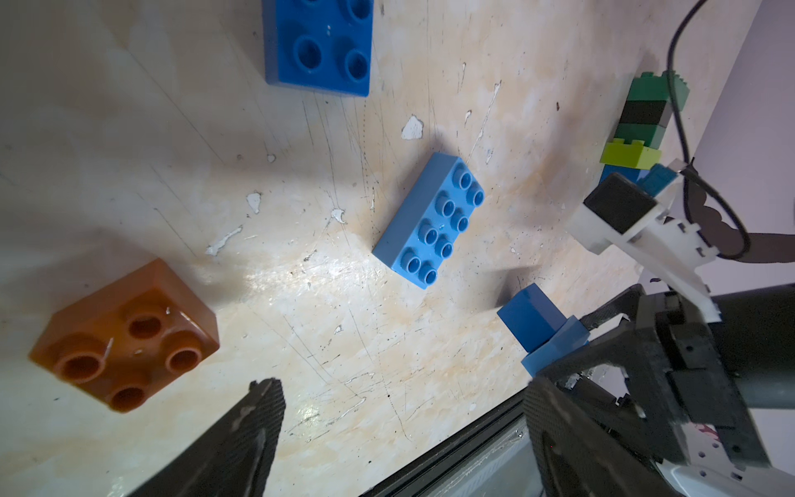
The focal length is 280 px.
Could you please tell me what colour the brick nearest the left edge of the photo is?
Orange-brown

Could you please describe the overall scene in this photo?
Several plastic toy bricks are spread over a pale, scratched and chipped tabletop. On the right, a black and white robot arm with a camera-like part and a cable holds blue bricks in its gripper, near a stack of green, dark and yellow-green bricks. Dark, ridged gripper fingers reach in from the bottom edge.

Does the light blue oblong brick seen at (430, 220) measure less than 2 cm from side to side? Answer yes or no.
No

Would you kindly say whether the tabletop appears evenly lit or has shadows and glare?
Uneven, with soft shadows and some glare

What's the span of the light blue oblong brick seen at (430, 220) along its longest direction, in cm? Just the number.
6.1

